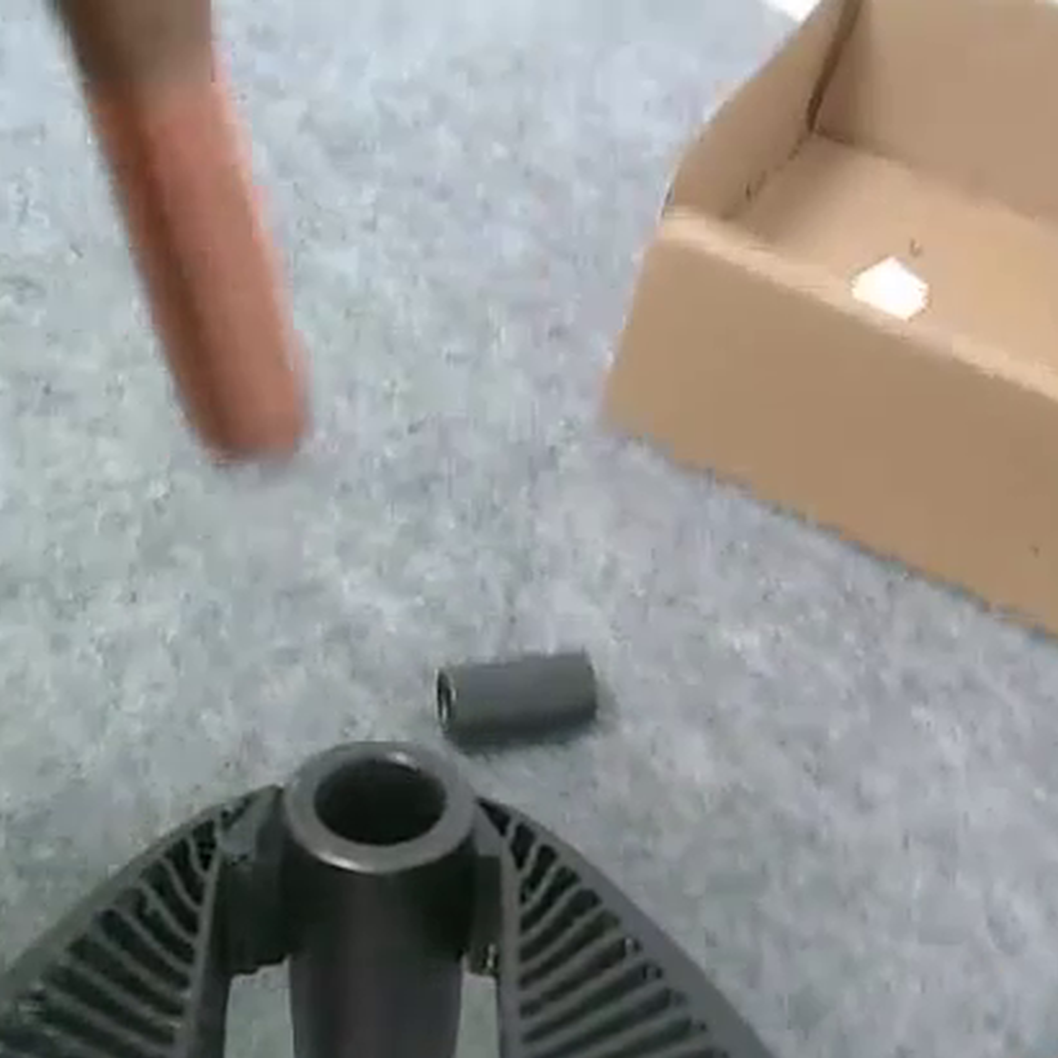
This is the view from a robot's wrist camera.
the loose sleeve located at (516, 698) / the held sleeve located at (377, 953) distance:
14.1 cm.
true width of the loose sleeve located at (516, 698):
1.9 cm.
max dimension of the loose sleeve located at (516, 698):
3.5 cm.
